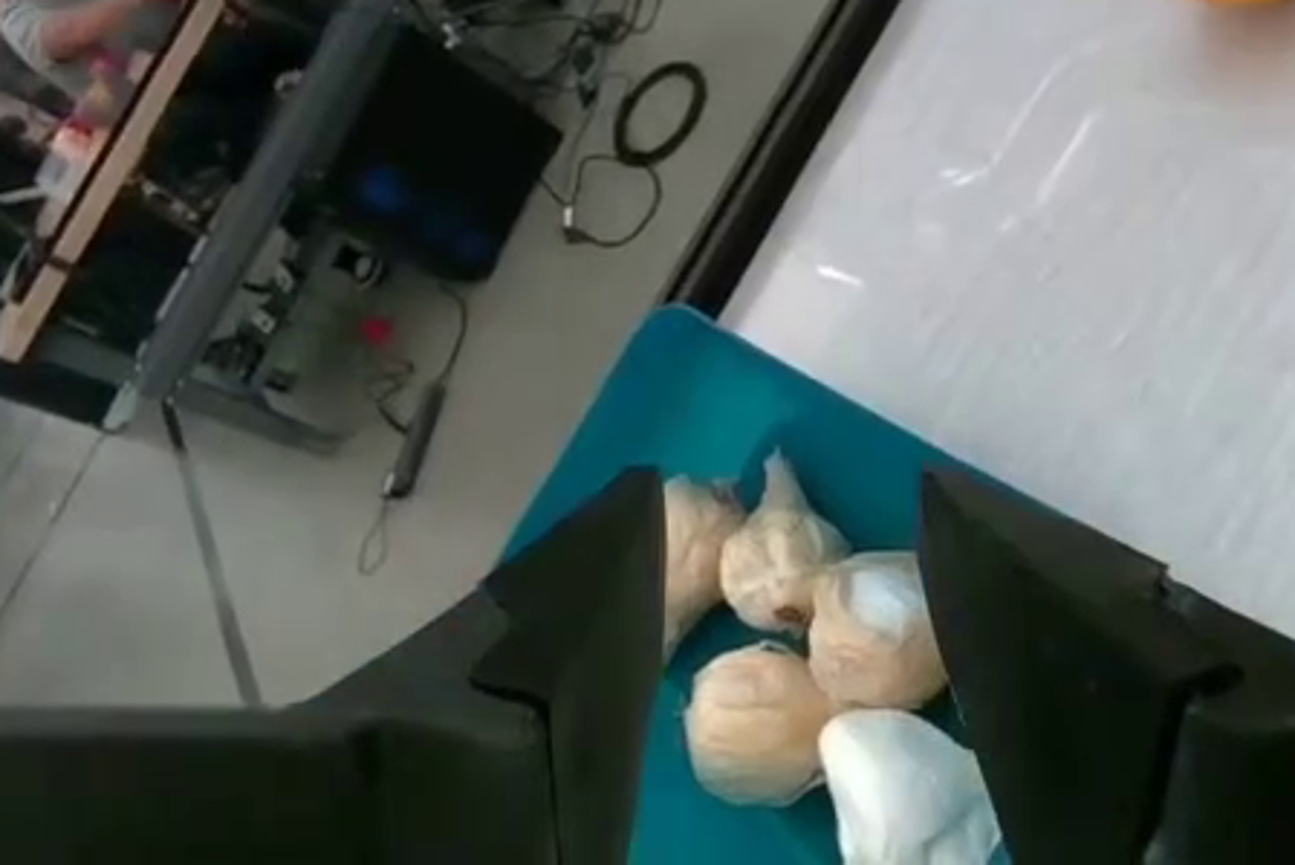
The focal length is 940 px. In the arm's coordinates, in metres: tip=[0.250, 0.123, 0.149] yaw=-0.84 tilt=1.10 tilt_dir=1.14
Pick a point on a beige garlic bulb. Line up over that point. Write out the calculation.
Beige garlic bulb: pixel (874, 658)
Going straight down, the gripper lands at: (1190, 750)
Gap right in the picture: about -0.060 m
Gap up in the picture: about 0.024 m
Picture right, in the arm's axes = (cos(yaw), sin(yaw)) = (cos(-0.84), sin(-0.84)) = (0.667, -0.745)
Picture up, in the arm's axes = (-sin(yaw), cos(yaw)) = (0.745, 0.667)
Move = gap right * picture right + gap up * picture up = -0.060 * (0.667, -0.745) + 0.024 * (0.745, 0.667) = (-0.022, 0.061) m
Target = tip + move = (0.250, 0.123) + (-0.022, 0.061) = (0.228, 0.184) m
Distance to move = sqrt((-0.022)^2 + 0.061^2) = 0.065 m
Lined up before the move (within 0.02 m)? 0.065 >= 0.02, so no
